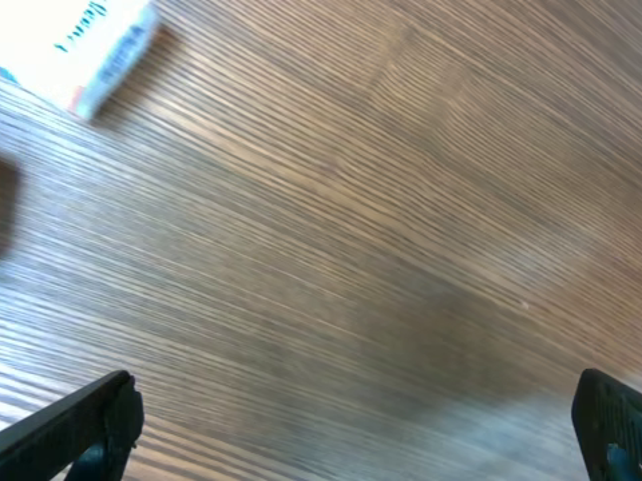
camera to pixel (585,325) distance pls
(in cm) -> The camera is 24.8 cm from pixel (585,325).
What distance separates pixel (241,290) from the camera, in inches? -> Roughly 8.2 in.
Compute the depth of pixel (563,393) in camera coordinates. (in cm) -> It's about 25.2 cm away.
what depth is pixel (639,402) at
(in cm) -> The depth is 7.1 cm.
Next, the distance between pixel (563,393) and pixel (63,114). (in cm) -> Roughly 29.9 cm in a straight line.
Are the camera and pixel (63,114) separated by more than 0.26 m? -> no
